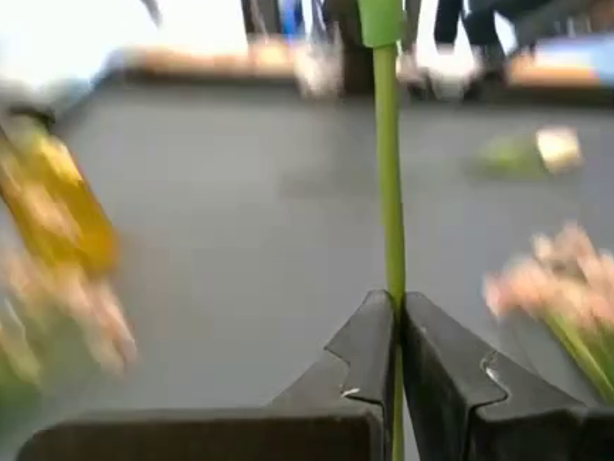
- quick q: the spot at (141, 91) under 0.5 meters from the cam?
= no
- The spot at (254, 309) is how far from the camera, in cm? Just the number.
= 36
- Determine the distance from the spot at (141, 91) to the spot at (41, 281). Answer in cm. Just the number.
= 38
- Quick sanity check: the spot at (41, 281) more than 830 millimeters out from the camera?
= no
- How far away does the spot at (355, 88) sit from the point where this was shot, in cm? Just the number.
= 61
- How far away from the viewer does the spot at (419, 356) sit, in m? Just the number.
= 0.08
